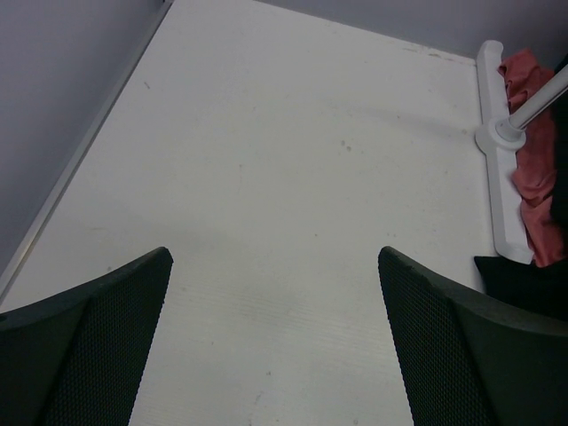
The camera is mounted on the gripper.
| depth to the spot at pixel <385, 261> | 5.4in |
| the spot at pixel <453, 233> depth value | 16.7in |
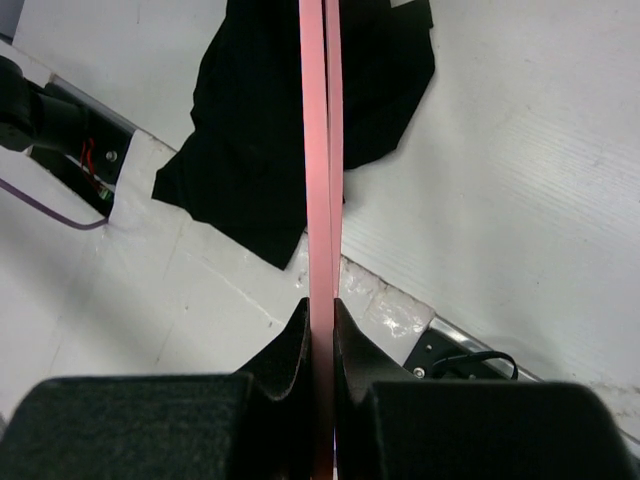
| depth to the spot at pixel <407, 174> | 13.6in |
| the spot at pixel <314, 116> depth value | 4.4in |
